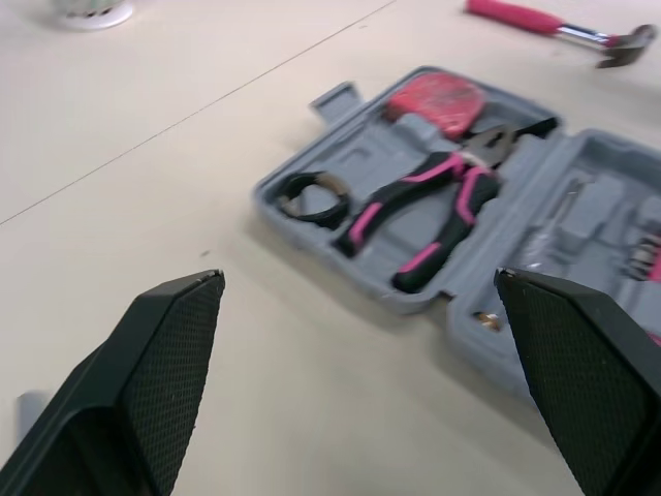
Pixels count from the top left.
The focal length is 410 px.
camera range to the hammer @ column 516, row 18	413 mm
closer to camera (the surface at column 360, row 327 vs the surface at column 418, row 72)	the surface at column 360, row 327
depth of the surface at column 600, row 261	215 mm
